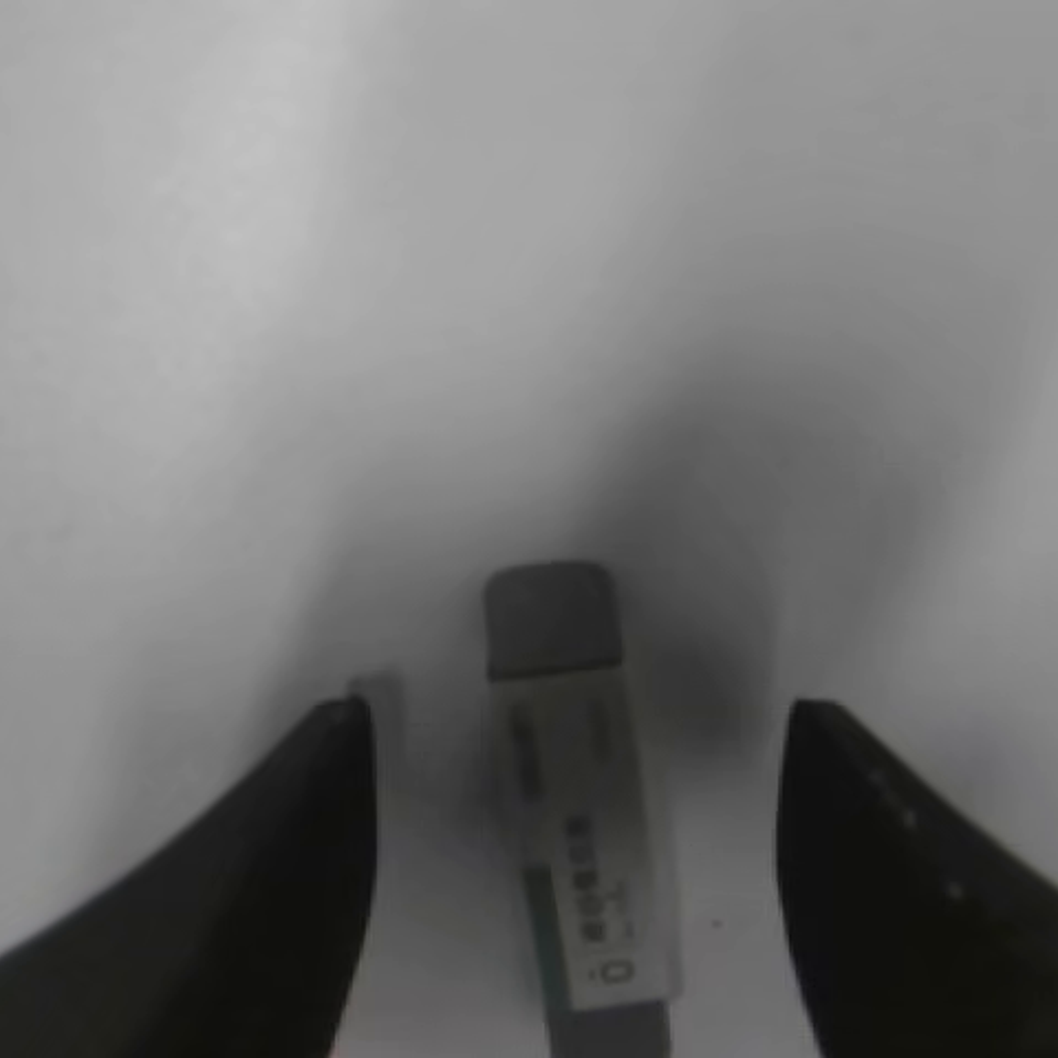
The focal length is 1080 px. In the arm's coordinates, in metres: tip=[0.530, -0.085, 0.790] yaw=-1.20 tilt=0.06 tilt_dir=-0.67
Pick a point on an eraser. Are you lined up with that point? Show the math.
Eraser: pixel (578, 840)
Going straight down, the gripper lands at: (576, 812)
Offset right in the image: about -0.001 m
Offset up in the image: about 0.004 m
Image right, in the arm's axes = (cos(yaw), sin(yaw)) = (cos(-1.20), sin(-1.20)) = (0.362, -0.932)
Image up, in the arm's axes = (-sin(yaw), cos(yaw)) = (0.932, 0.362)
Move = offset right * image right + offset up * image up = -0.001 * (0.362, -0.932) + 0.004 * (0.932, 0.362) = (0.003, 0.002) m
New position = tip + move = (0.530, -0.085) + (0.003, 0.002) = (0.533, -0.083) m
Length of the move = sqrt(0.003^2 + 0.002^2) = 0.004 m
Lined up (within 0.02 m)? 0.004 < 0.02, so yes
